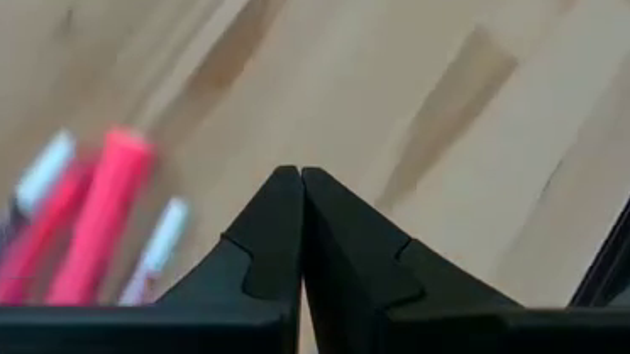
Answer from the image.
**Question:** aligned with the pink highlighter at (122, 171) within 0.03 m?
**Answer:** No

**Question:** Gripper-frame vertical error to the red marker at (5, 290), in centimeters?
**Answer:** Down: 8.1 cm

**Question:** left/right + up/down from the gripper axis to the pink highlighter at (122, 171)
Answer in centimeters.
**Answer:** Left: 6.3 cm; down: 4.4 cm

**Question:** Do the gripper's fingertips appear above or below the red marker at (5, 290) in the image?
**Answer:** Above

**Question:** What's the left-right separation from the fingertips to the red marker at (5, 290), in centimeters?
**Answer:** Left: 10.4 cm

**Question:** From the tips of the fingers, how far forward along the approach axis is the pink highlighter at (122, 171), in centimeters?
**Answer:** About 9.7 cm

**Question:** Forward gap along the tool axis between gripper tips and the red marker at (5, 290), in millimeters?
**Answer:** About 71 mm

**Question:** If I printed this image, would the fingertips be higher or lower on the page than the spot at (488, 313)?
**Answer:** Higher

